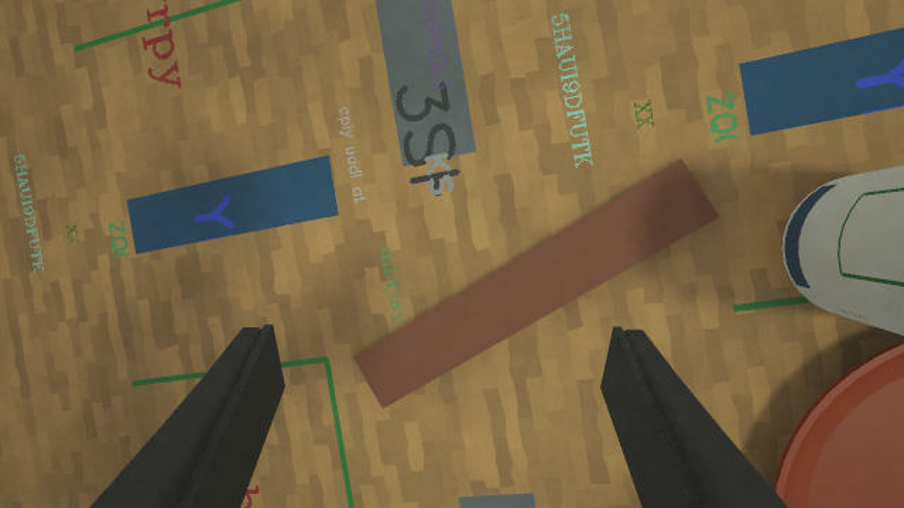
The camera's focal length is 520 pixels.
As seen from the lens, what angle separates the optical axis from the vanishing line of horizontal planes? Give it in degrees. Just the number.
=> 77
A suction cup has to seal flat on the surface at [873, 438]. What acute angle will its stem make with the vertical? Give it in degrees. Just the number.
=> 0
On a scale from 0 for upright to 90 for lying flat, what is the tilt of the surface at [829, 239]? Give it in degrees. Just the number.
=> 0
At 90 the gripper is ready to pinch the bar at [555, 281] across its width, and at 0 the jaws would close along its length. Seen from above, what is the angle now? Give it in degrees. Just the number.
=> 32
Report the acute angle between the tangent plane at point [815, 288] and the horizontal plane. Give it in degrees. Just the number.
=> 90
